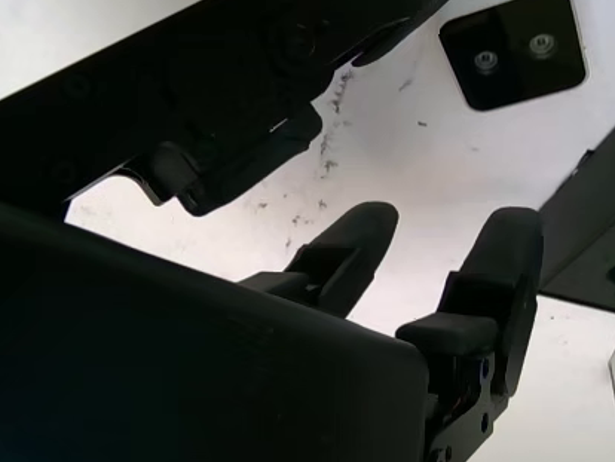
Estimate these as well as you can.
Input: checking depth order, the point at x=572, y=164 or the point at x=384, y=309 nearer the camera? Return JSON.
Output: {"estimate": "point at x=572, y=164"}
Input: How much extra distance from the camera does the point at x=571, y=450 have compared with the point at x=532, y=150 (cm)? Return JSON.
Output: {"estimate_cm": 33.5}
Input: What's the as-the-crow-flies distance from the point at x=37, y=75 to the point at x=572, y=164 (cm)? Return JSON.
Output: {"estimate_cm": 22.6}
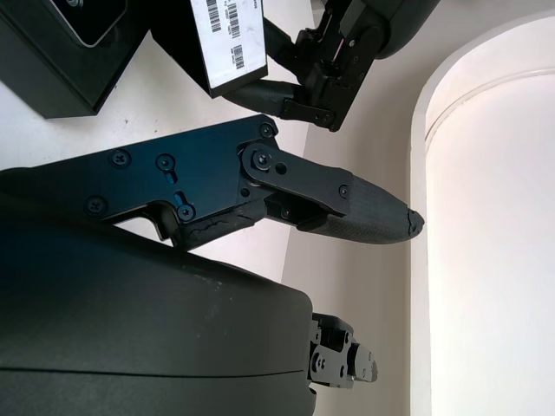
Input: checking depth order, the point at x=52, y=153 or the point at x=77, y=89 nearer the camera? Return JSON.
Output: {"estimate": "point at x=77, y=89"}
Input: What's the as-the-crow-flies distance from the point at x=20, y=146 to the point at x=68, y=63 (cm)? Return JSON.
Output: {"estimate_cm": 6.1}
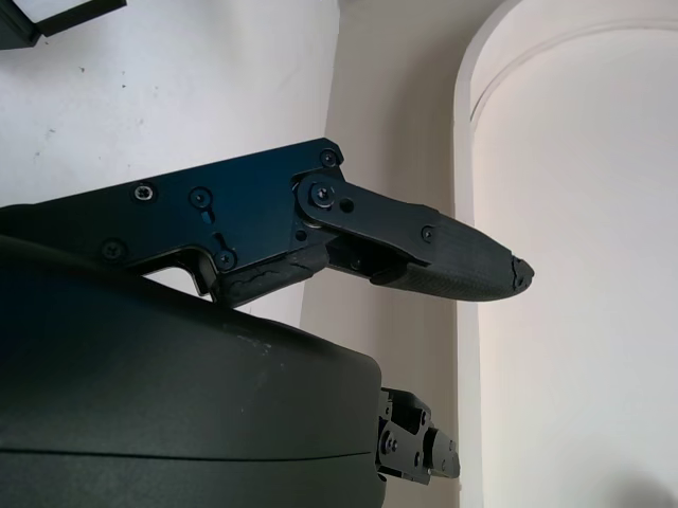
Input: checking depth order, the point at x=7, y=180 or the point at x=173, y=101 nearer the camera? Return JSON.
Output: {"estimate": "point at x=7, y=180"}
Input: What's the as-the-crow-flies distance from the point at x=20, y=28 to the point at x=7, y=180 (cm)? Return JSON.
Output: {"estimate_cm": 8.2}
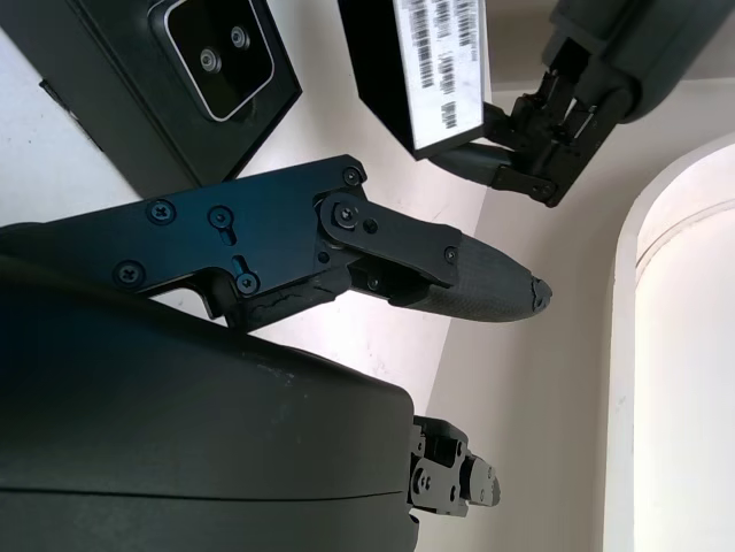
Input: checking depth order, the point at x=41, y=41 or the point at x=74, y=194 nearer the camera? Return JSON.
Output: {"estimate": "point at x=41, y=41"}
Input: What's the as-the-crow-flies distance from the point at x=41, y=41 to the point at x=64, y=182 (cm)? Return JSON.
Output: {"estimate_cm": 5.4}
